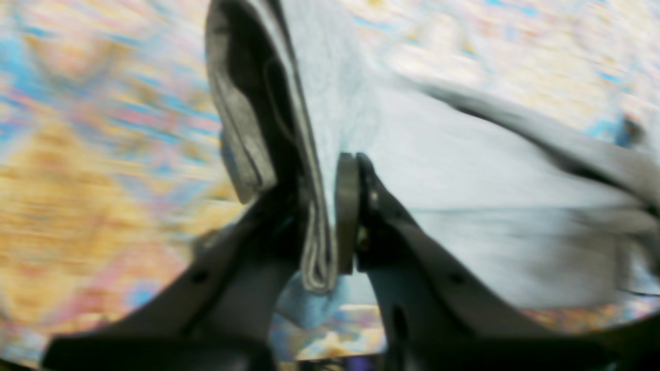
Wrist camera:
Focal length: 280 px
Looking at this photo, what's the depth of pixel [459, 19] in cm? Reply in plain English.

That's 22.7 cm.

Looking at this photo, what's the depth of pixel [389, 212] in cm? Reply in plain English.

That's 8.9 cm.

Looking at this photo, what's the depth of pixel [391, 70] in cm? Reply in plain English.

That's 21.1 cm.

Looking at this photo, what's the depth of pixel [597, 98] in cm? Reply in plain English.

That's 25.7 cm.

Looking at this photo, what's the depth of pixel [392, 27] in cm? Reply in plain English.

That's 21.3 cm.

